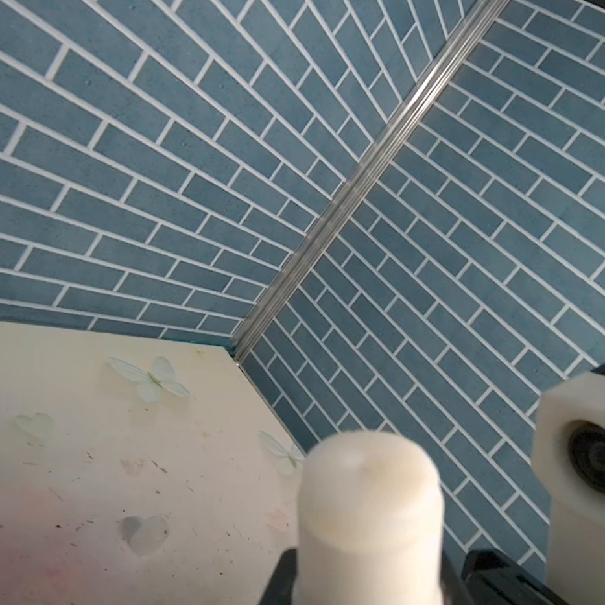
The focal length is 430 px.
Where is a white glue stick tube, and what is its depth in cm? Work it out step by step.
Position in the image: (366, 601)
Edges: (298, 549), (441, 550)
Size in pixels = sqrt((441 - 298)^2 + (550 - 549)^2) = 143 px
Physical size ≈ 2.1 cm
Distance = focal length * physical size / size in pixels = 430 * 2.1 / 143 = 6.3 cm
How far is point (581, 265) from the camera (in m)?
0.651
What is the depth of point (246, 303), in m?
0.837
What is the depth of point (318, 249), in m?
0.833
